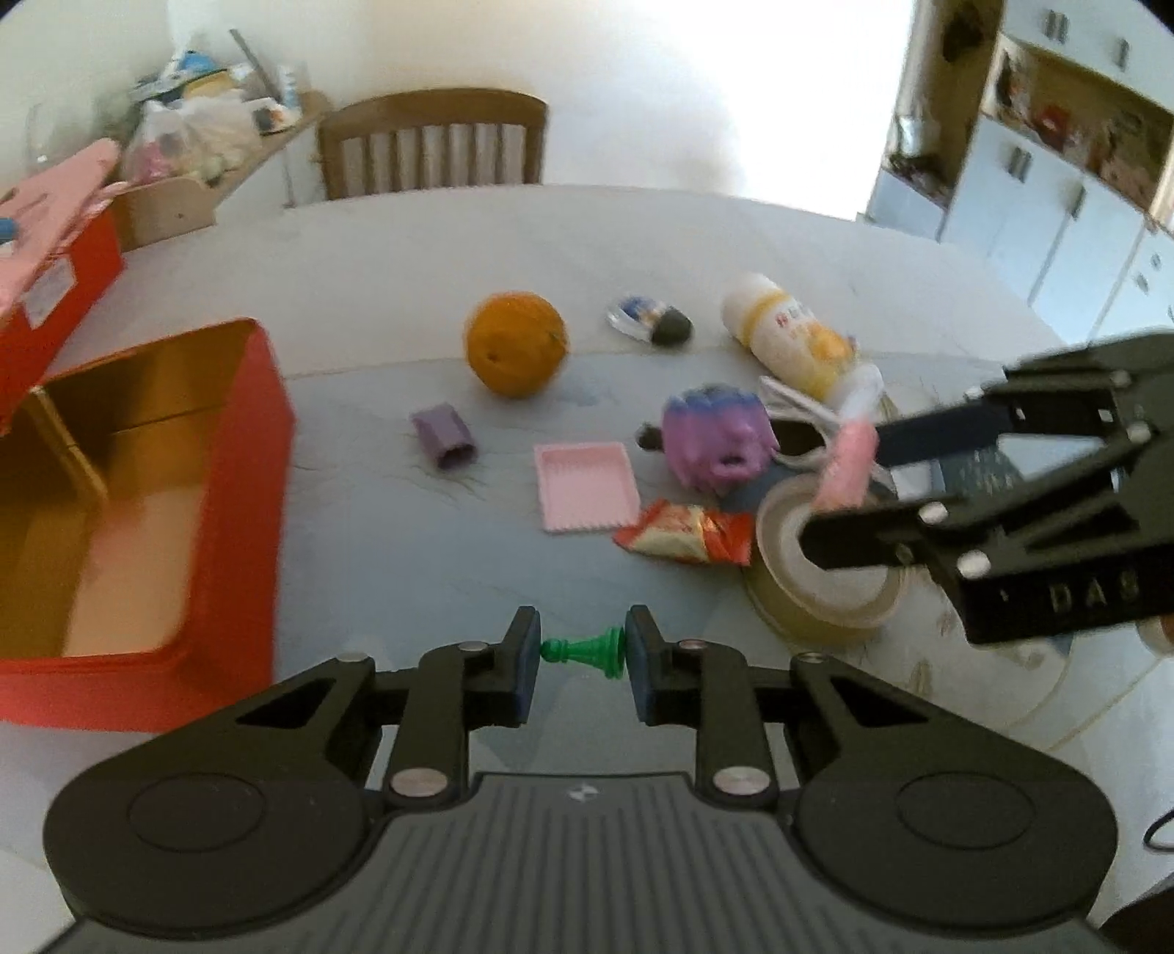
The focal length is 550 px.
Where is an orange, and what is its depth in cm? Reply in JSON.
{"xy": [516, 343], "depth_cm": 25.6}
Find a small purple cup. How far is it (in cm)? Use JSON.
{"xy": [445, 437], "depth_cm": 24.9}
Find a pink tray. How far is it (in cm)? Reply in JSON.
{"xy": [584, 489], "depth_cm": 25.0}
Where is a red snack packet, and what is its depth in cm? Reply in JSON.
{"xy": [687, 533], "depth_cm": 21.7}
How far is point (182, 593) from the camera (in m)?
0.198
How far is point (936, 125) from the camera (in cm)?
200.7
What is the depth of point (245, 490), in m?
0.188
